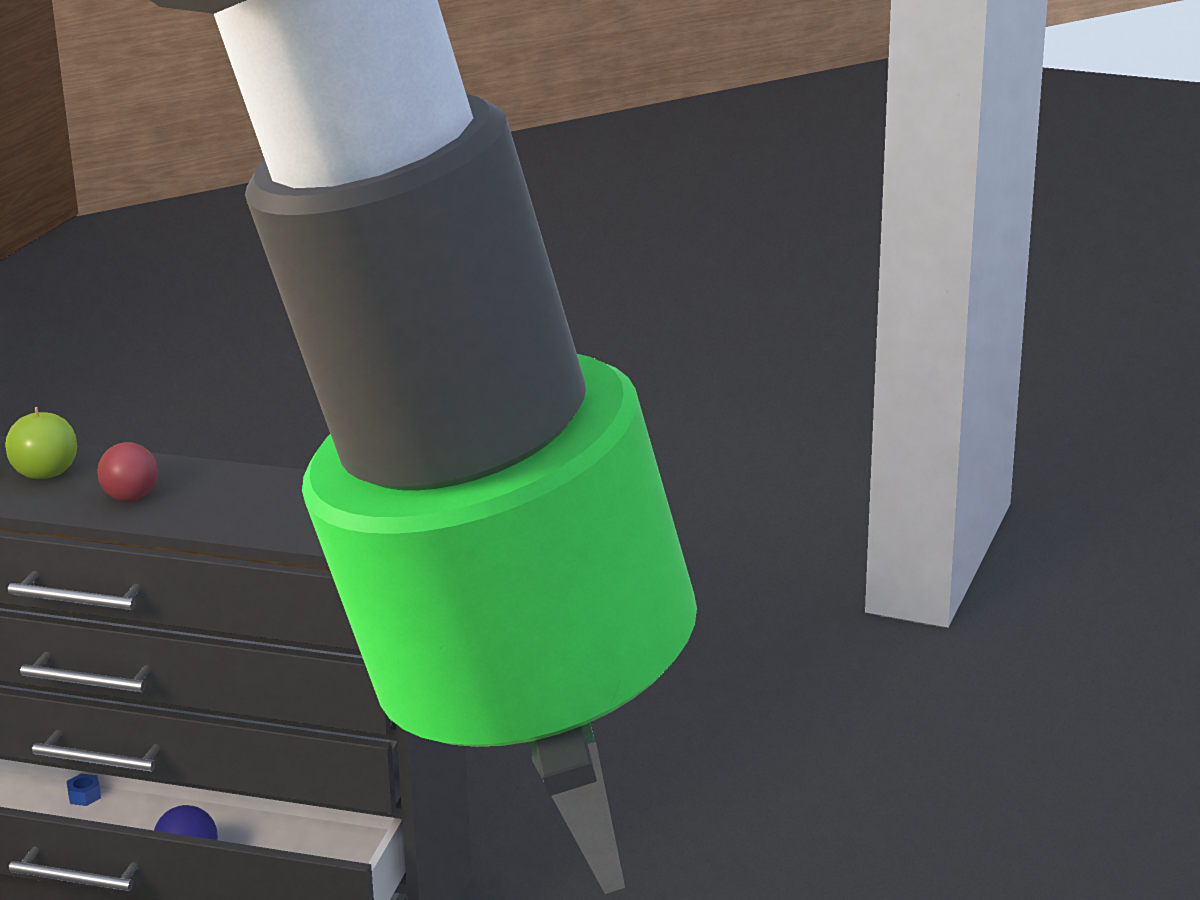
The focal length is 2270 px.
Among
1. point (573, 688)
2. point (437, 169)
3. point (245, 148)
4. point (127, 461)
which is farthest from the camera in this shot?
point (245, 148)

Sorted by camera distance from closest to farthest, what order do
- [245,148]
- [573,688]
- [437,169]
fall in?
[437,169]
[573,688]
[245,148]

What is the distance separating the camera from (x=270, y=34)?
0.464 meters

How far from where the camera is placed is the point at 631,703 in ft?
8.894

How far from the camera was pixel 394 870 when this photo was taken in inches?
87.42

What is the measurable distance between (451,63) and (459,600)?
0.117 meters

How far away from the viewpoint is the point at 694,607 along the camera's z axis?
21.59 inches

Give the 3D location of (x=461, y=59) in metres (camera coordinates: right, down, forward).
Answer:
(-0.275, -0.774, 4.509)

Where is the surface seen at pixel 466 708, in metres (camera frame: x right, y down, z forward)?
(-0.031, 0.059, 0.520)

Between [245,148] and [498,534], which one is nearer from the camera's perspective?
[498,534]

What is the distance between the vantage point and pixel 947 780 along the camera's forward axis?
2.559 m

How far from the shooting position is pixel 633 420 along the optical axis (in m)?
0.518

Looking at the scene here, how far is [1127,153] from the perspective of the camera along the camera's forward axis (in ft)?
14.607

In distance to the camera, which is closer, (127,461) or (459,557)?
(459,557)

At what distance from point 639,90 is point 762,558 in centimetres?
194.9

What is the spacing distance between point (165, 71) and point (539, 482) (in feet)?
12.653

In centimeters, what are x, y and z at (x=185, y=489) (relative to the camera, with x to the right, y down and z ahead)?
(-40.4, 3.8, 221.5)

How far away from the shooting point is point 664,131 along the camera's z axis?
15.142 feet

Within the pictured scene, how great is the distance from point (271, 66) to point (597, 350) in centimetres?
317.3

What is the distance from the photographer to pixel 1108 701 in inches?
106.27

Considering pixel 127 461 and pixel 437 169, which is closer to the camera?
pixel 437 169

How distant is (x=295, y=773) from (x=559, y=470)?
174.7cm

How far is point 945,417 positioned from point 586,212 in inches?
62.66
